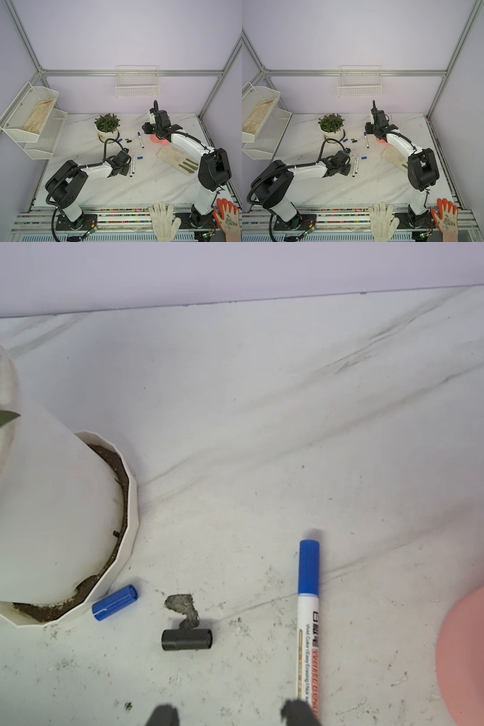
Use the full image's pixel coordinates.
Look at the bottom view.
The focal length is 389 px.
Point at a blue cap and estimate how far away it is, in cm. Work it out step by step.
Location: (114, 602)
Opposite edges: (92, 615), (137, 590)
Size in the image = sqrt((137 - 92)^2 + (615 - 590)^2) = 51 px
Real size ≈ 3.9 cm
Distance = focal length * real size / size in the image = 389 * 3.9 / 51 = 29.7 cm
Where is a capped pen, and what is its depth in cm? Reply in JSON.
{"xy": [307, 621], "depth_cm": 24.4}
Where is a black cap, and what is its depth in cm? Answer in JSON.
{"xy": [188, 640], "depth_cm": 26.9}
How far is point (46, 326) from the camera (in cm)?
46.6
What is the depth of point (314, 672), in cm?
23.6
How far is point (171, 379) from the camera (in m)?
0.37
